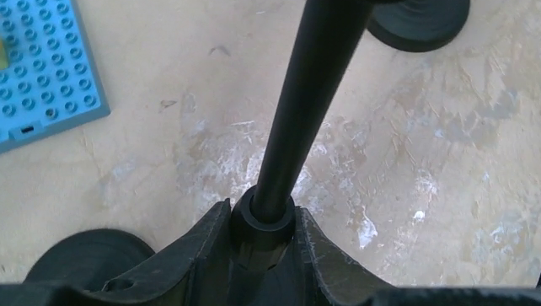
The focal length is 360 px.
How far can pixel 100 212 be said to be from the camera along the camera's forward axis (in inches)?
11.89

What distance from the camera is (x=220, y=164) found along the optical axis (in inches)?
12.28

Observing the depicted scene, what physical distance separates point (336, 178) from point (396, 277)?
9.3cm

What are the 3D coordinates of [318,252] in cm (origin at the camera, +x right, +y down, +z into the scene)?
(1.2, 2.6, 9.3)

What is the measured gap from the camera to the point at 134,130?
0.32 metres

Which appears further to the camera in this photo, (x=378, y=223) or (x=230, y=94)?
(x=230, y=94)

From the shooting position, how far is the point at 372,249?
293 mm

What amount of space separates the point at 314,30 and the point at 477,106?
0.32 meters

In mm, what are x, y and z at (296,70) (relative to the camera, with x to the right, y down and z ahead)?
(6, -18, 78)

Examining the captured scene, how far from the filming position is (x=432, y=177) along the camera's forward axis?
30.8cm

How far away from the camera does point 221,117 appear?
1.060 ft

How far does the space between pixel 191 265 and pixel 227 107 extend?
9.89 inches

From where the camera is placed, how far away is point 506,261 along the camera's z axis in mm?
289

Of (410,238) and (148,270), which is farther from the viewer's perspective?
(410,238)

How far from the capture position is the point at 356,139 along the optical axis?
12.49 inches

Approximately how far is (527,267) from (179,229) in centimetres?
28.7

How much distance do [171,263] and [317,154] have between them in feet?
0.78

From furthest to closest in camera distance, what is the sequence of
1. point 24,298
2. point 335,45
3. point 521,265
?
point 521,265 > point 335,45 > point 24,298

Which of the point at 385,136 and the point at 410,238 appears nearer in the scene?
the point at 410,238

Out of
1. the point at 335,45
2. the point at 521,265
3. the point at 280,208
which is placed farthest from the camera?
the point at 521,265

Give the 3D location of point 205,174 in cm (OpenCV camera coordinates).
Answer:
(-5.5, 1.9, 31.0)

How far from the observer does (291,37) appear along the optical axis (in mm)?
344
